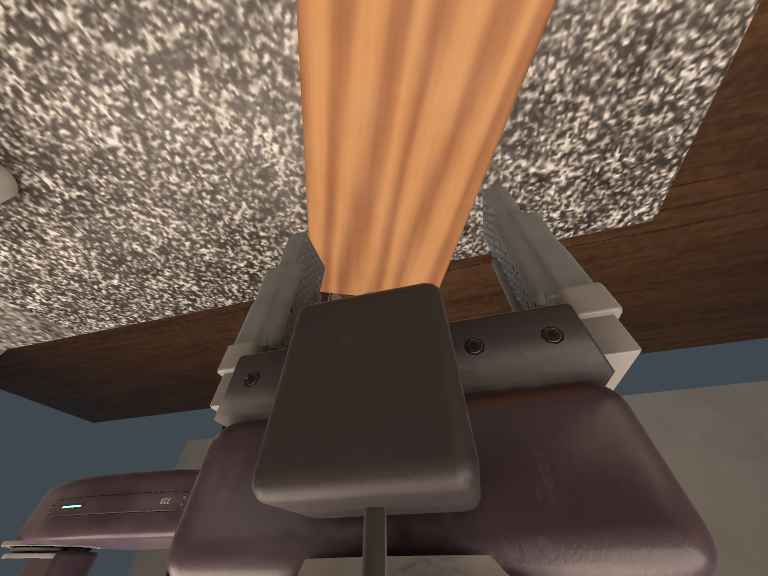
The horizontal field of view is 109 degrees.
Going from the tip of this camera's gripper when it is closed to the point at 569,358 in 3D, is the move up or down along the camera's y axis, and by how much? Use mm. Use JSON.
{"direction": "down", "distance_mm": 46}

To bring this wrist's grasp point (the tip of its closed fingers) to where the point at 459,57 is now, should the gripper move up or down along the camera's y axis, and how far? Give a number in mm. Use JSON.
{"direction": "up", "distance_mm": 203}

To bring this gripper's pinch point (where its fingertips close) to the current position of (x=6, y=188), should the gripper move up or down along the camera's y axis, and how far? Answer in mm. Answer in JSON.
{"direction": "up", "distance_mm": 103}

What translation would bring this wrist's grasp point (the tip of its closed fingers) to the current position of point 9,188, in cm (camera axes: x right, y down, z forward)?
(-51.6, -10.4, 22.1)

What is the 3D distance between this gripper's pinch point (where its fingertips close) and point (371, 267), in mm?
323

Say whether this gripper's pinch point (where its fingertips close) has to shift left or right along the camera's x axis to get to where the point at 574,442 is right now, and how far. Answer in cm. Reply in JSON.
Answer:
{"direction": "right", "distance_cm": 2.7}

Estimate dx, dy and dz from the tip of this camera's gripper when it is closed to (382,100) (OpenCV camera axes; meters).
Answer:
(-0.008, -0.177, 0.151)

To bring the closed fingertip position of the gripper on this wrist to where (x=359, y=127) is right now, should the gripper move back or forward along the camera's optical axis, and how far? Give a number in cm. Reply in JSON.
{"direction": "forward", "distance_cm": 17.0}

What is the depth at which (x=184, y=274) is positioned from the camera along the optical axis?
1.673 feet

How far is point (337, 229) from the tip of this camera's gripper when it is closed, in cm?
28.5

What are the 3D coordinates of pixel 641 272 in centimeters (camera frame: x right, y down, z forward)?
(160.7, -9.7, 172.6)

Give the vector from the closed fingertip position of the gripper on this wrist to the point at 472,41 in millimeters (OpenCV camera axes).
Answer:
(81, -211, 117)

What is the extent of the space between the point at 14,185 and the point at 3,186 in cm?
1.5

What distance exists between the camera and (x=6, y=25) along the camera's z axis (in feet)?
0.902

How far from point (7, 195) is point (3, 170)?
0.109 ft

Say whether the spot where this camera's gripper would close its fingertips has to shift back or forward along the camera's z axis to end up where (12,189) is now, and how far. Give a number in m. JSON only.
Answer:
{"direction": "forward", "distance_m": 0.226}

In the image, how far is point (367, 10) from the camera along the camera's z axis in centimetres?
25.7

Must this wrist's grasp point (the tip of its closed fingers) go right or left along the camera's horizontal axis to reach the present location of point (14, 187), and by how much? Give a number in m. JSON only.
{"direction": "left", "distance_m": 0.517}

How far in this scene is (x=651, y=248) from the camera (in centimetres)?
159.5
